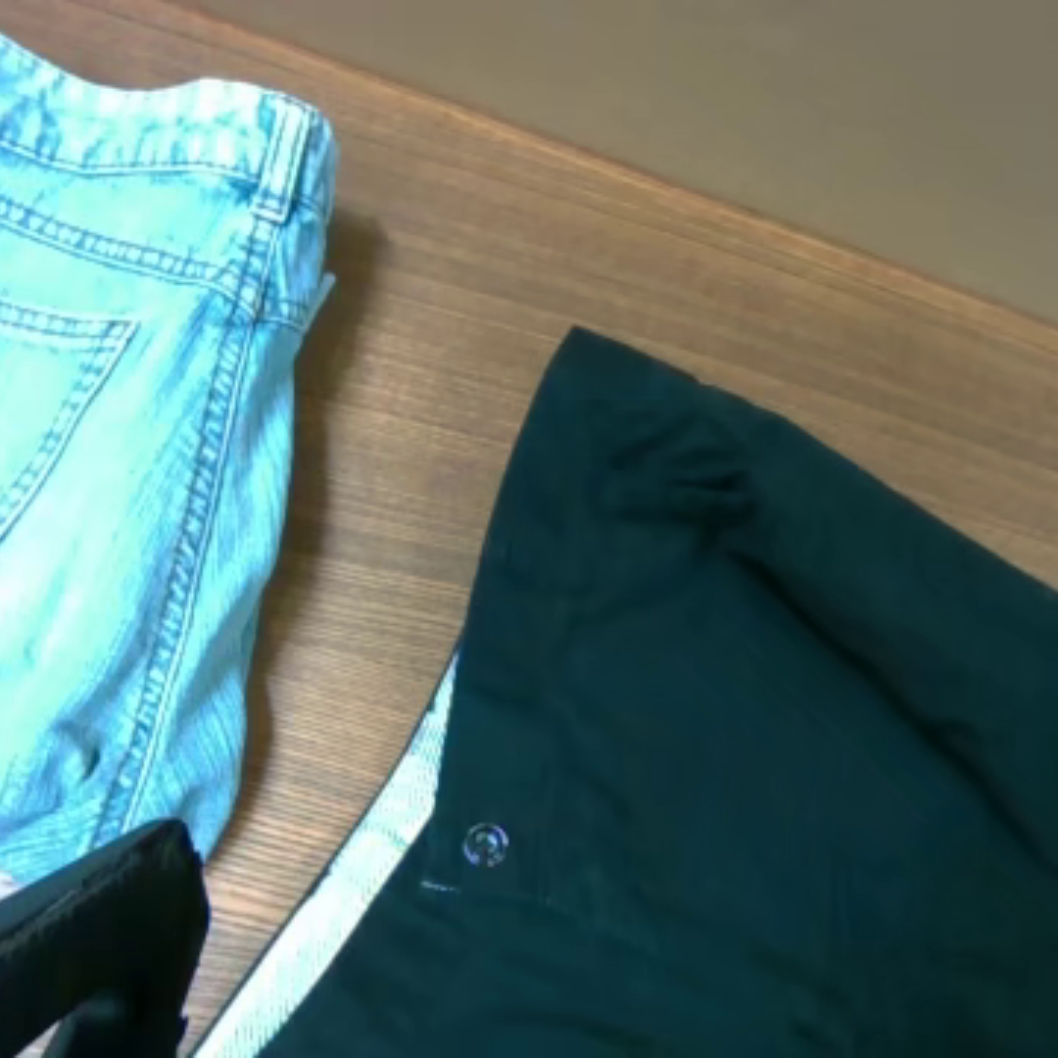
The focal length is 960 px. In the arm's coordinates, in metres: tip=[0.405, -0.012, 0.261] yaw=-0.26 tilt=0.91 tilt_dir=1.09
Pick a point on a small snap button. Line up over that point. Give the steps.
Small snap button: at (483, 847)
Going straight down, the gripper lands at: (456, 931)
Gap right in the picture ≈ 0.007 m
Gap up in the picture ≈ 0.028 m
Picture right, in the arm's axes = (cos(yaw), sin(yaw)) = (cos(-0.26), sin(-0.26)) = (0.966, -0.257)
Picture up, in the arm's axes = (-sin(yaw), cos(yaw)) = (0.257, 0.966)
Move = gap right × picture right + gap up × picture up = 0.007 × (0.966, -0.257) + 0.028 × (0.257, 0.966) = (0.014, 0.025) m
Goal = tip + move = (0.405, -0.012) + (0.014, 0.025) = (0.419, 0.013) m
Length of the move = √(0.014² + 0.025²) = 0.029 m
Lined up before the move (within 0.02 m)? 0.029 ≥ 0.02, so no
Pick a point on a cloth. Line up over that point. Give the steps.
Cloth: at (27, 236)
Going straight down, the gripper lands at: (456, 931)
Gap right in the picture ≈ -0.185 m
Gap up in the picture ≈ 0.235 m
Picture right, in the arm's axes = (cos(yaw), sin(yaw)) = (cos(-0.26), sin(-0.26)) = (0.966, -0.257)
Picture up, in the arm's axes = (-sin(yaw), cos(yaw)) = (0.257, 0.966)
Move = gap right × picture right + gap up × picture up = -0.185 × (0.966, -0.257) + 0.235 × (0.257, 0.966) = (-0.118, 0.275) m
Goal = tip + move = (0.405, -0.012) + (-0.118, 0.275) = (0.287, 0.263) m
Length of the move = √((-0.118)² + 0.275²) = 0.299 m
Lined up before the move (within 0.02 m)? 0.299 ≥ 0.02, so no
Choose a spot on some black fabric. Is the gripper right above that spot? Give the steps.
Black fabric: at (824, 759)
Going straight down, the gripper lands at: (456, 931)
Gap right in the picture ≈ 0.144 m
Gap up in the picture ≈ 0.068 m
Picture right, in the arm's axes = (cos(yaw), sin(yaw)) = (cos(-0.26), sin(-0.26)) = (0.966, -0.257)
Picture up, in the arm's axes = (-sin(yaw), cos(yaw)) = (0.257, 0.966)
Move = gap right × picture right + gap up × picture up = 0.144 × (0.966, -0.257) + 0.068 × (0.257, 0.966) = (0.157, 0.029) m
Goal = tip + move = (0.405, -0.012) + (0.157, 0.029) = (0.562, 0.017) m
Length of the move = √(0.157² + 0.029²) = 0.160 m
Lined up (within 0.02 m)? 0.160 ≥ 0.02, so no
